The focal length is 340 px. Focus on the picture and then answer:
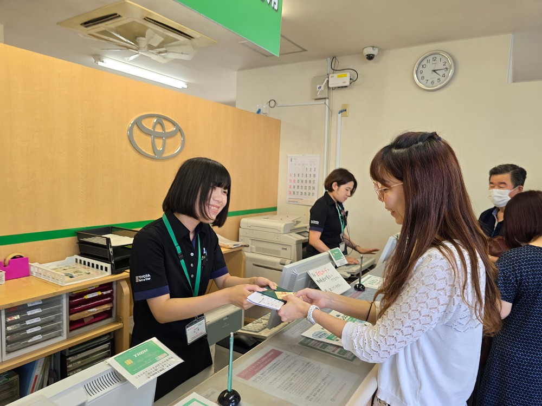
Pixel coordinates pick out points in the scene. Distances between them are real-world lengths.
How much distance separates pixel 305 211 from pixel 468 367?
3482mm

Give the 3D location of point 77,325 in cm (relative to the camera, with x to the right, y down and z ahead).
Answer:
(-122, 77, 216)

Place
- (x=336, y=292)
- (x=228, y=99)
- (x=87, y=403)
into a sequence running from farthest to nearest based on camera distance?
1. (x=228, y=99)
2. (x=336, y=292)
3. (x=87, y=403)

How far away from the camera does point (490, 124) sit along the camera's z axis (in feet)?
10.7

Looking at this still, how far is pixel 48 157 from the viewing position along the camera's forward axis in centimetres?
230

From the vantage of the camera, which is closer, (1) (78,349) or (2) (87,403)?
(2) (87,403)

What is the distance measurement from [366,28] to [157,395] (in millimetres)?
3309

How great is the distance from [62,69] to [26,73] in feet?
0.76

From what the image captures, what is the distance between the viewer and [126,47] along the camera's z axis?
129 inches

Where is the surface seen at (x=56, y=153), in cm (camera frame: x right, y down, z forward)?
(-147, -34, 235)

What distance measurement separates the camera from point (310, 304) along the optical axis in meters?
1.27

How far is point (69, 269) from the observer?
89.8 inches

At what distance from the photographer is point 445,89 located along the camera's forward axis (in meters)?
3.44

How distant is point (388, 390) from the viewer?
105 centimetres

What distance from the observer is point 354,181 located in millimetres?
2889

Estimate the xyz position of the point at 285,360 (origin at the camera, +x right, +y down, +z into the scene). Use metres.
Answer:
(0.05, 0.58, 1.25)

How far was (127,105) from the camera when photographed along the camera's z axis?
2771 mm

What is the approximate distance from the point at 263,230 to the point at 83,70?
2.17m

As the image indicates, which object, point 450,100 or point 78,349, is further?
point 450,100

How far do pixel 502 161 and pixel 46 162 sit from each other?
3.80 meters

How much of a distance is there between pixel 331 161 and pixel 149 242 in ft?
10.4

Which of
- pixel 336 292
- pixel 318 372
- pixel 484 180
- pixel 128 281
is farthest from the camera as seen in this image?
pixel 484 180

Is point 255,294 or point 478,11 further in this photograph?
point 478,11
